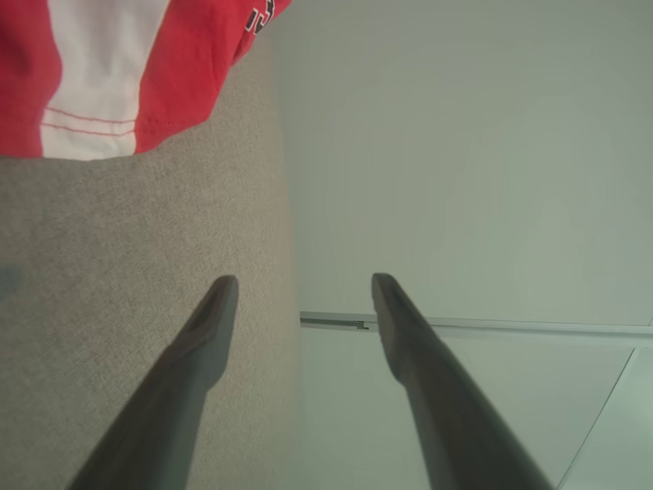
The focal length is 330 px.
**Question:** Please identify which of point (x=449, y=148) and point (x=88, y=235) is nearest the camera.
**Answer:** point (x=88, y=235)

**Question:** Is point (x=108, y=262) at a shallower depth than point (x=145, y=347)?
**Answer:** yes

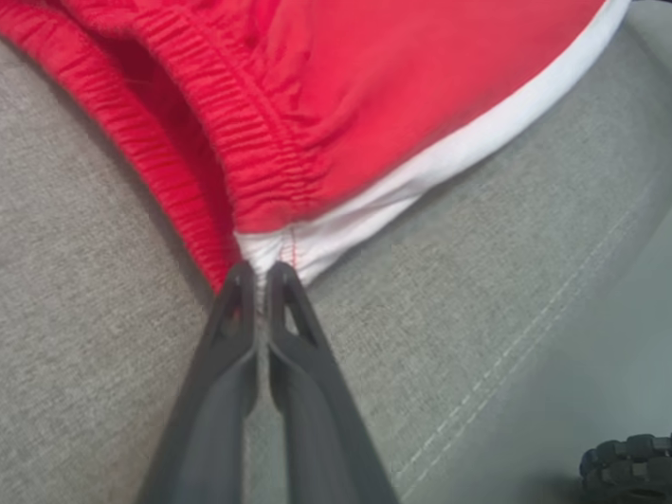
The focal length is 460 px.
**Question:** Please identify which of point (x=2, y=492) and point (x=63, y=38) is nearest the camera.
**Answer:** point (x=2, y=492)

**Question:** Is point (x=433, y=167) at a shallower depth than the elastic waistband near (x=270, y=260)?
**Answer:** no

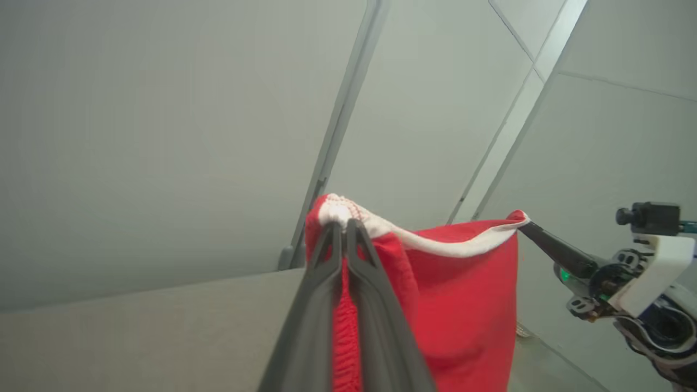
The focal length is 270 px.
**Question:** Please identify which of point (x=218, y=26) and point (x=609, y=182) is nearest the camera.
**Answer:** point (x=218, y=26)

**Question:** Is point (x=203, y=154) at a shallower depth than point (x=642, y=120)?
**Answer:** yes

